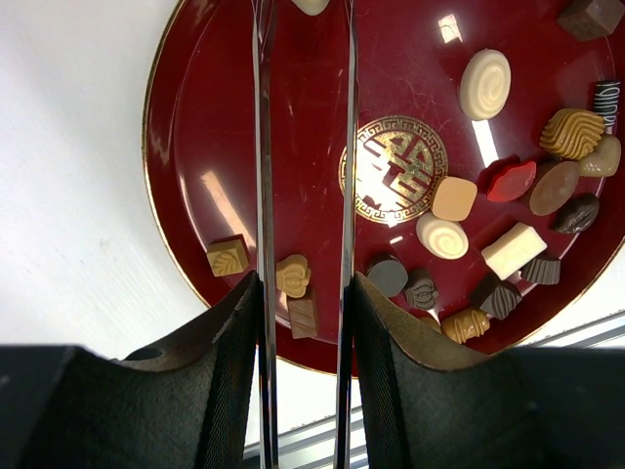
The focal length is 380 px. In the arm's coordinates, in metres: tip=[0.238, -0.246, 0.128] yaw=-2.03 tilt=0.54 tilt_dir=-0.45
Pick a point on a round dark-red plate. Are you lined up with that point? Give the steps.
Round dark-red plate: at (417, 46)
Where the gripper would land: (307, 207)
Error right in the picture: about 0.063 m
Error up in the picture: about 0.097 m
Picture right, in the arm's axes = (cos(yaw), sin(yaw)) = (cos(-2.03), sin(-2.03)) = (-0.443, -0.896)
Picture up, in the arm's axes = (-sin(yaw), cos(yaw)) = (0.896, -0.443)
Move = error right * picture right + error up * picture up = 0.063 * (-0.443, -0.896) + 0.097 * (0.896, -0.443) = (0.059, -0.099) m
Target = tip + move = (0.238, -0.246) + (0.059, -0.099) = (0.297, -0.345) m
Distance to move = sqrt(0.059^2 + (-0.099)^2) = 0.115 m
Lined up (within 0.02 m)? 0.115 >= 0.02, so no
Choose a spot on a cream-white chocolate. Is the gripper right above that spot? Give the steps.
Cream-white chocolate: at (521, 243)
Where the gripper would land: (307, 207)
Error right in the picture: about 0.140 m
Error up in the picture: about -0.019 m
Picture right, in the arm's axes = (cos(yaw), sin(yaw)) = (cos(-2.03), sin(-2.03)) = (-0.443, -0.896)
Picture up, in the arm's axes = (-sin(yaw), cos(yaw)) = (0.896, -0.443)
Move = error right * picture right + error up * picture up = 0.140 * (-0.443, -0.896) + (-0.019) * (0.896, -0.443) = (-0.079, -0.117) m
Target = tip + move = (0.238, -0.246) + (-0.079, -0.117) = (0.159, -0.363) m
Distance to move = sqrt((-0.079)^2 + (-0.117)^2) = 0.141 m
Lined up (within 0.02 m)? 0.141 >= 0.02, so no
